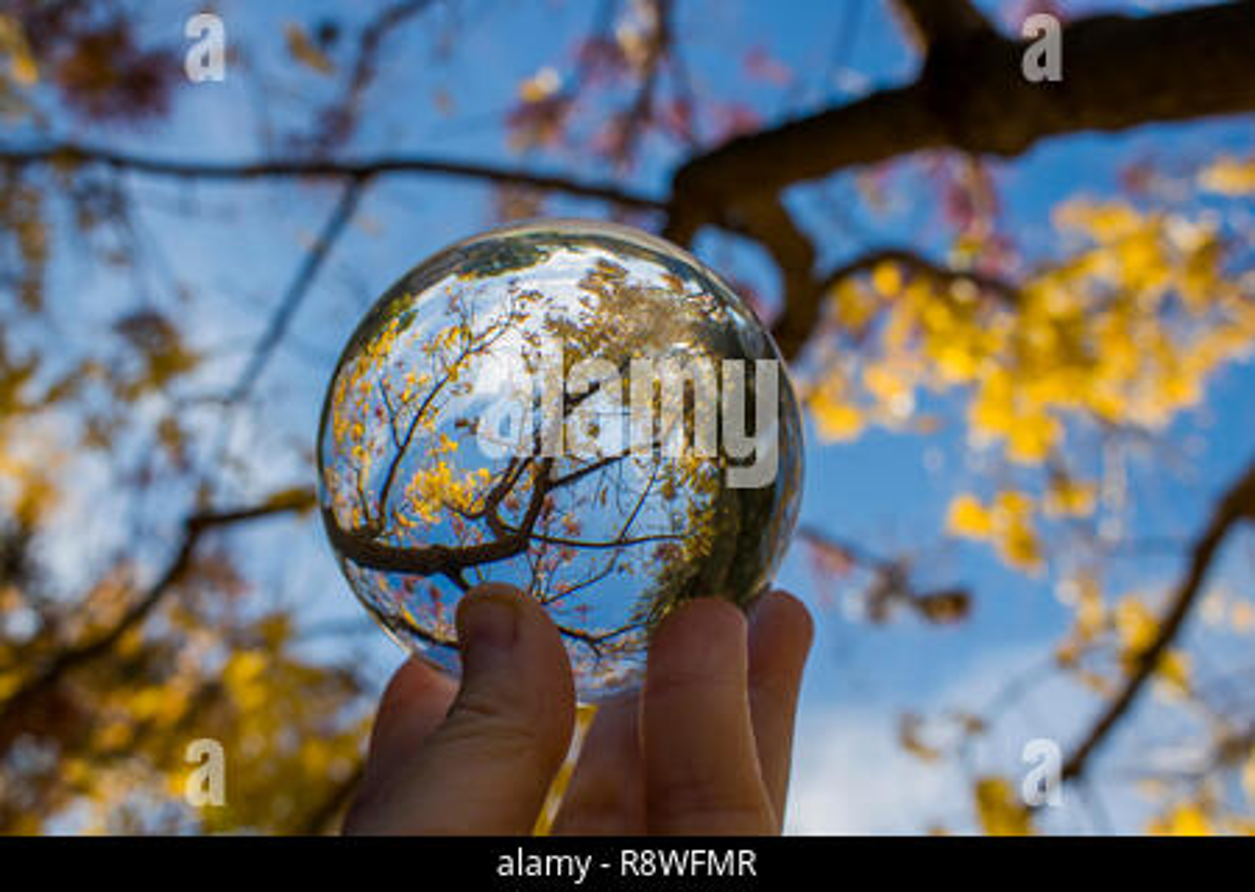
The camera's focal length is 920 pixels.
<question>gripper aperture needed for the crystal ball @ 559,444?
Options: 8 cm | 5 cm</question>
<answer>8 cm</answer>
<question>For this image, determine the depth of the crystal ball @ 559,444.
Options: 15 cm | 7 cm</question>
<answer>15 cm</answer>
